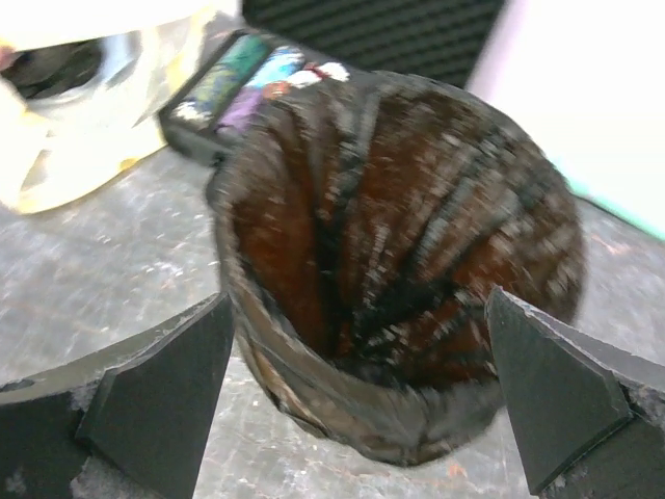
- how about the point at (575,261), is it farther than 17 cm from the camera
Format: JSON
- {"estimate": true}
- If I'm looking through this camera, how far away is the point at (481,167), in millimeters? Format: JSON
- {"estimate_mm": 339}
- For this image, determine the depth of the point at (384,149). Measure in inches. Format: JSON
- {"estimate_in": 14}
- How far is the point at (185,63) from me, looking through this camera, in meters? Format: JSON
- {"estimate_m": 0.60}
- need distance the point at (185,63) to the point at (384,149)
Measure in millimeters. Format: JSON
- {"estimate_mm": 376}
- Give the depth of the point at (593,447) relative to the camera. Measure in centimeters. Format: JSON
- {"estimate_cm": 8}
